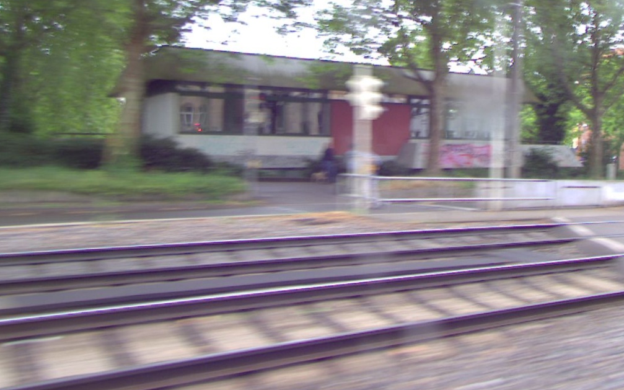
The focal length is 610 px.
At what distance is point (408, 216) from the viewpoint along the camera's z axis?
12055mm

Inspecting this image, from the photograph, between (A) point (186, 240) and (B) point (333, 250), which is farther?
(A) point (186, 240)

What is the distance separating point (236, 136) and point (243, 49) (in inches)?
143

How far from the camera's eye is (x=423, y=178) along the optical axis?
2079 cm

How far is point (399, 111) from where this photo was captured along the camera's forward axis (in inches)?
1219

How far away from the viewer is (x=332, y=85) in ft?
104

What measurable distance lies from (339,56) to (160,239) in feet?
70.8

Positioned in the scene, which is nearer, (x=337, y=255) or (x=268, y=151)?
(x=337, y=255)

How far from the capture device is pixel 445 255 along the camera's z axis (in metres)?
8.34

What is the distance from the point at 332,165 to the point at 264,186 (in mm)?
6512

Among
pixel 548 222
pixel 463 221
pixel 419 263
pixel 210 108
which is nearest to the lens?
pixel 419 263

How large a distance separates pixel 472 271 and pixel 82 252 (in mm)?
4537

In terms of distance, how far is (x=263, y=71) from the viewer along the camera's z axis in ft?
88.1

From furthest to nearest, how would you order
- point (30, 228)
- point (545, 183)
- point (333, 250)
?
point (545, 183)
point (30, 228)
point (333, 250)

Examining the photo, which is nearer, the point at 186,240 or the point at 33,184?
the point at 186,240

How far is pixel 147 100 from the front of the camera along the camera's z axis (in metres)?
29.4

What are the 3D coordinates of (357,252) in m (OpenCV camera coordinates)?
(0.60, 0.73, 8.02)

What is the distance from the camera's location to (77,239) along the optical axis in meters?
8.48

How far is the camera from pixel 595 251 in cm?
899

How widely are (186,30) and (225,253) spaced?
52.1 ft

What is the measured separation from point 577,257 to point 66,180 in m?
11.5

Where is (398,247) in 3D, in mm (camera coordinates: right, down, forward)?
(1217, 696, 8504)

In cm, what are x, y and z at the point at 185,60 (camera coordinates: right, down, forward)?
(-480, -498, 2379)
